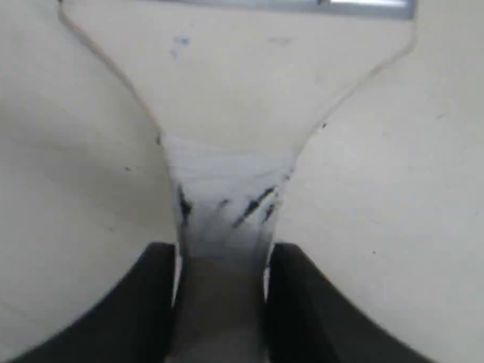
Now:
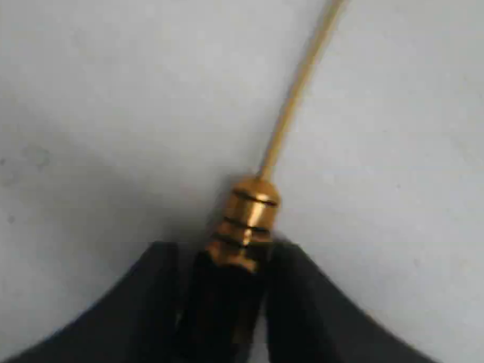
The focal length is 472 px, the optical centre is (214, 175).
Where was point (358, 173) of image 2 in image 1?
out of view
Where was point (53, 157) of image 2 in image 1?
out of view
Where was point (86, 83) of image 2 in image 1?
out of view
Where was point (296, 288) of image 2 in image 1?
on the gripper
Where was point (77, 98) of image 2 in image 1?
out of view
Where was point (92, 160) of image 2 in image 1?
out of view
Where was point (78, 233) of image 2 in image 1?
out of view
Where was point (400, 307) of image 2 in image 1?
out of view
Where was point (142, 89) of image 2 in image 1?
out of view
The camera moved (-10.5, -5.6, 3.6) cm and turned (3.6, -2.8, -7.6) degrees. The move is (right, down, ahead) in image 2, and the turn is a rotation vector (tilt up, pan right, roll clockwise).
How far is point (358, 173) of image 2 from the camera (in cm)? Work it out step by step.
Same point in image 1: out of view, so can't triangulate
Depth: about 11.6 cm
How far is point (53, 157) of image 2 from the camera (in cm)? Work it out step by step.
Same point in image 1: out of view, so can't triangulate
Depth: about 11.3 cm
